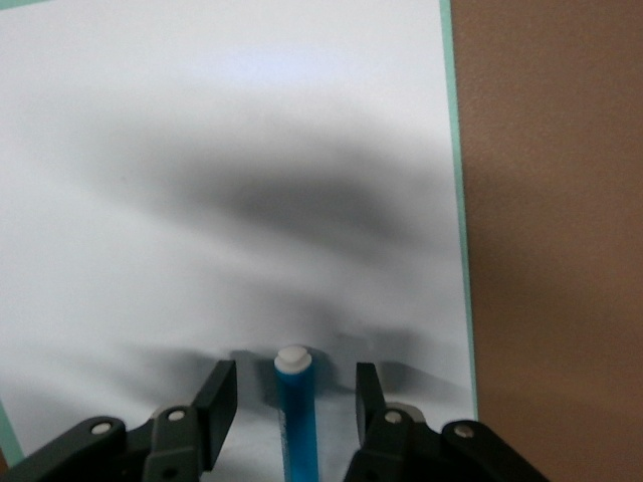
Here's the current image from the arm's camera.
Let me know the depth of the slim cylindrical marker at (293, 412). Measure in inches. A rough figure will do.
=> 6 in.
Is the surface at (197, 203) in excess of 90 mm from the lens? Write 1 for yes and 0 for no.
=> 1
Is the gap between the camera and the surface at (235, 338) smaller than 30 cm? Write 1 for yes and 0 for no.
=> 1
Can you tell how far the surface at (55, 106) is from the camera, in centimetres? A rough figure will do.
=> 14 cm.
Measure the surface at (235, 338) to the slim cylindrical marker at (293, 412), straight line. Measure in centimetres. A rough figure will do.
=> 4 cm.
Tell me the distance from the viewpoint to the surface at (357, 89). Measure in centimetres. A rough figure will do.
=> 14 cm.
